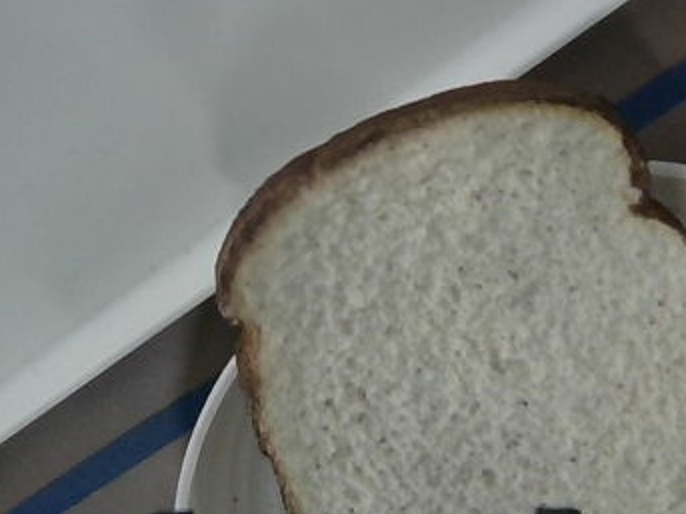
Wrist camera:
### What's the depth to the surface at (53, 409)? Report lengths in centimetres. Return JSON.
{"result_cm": 24.6}

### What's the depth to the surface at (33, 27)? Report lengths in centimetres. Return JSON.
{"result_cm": 20.2}

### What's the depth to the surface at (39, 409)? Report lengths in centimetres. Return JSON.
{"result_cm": 23.2}

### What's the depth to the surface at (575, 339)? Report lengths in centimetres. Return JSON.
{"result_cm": 19.9}

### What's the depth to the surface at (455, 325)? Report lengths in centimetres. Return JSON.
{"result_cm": 19.7}

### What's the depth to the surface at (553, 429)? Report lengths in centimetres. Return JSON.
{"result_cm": 20.6}

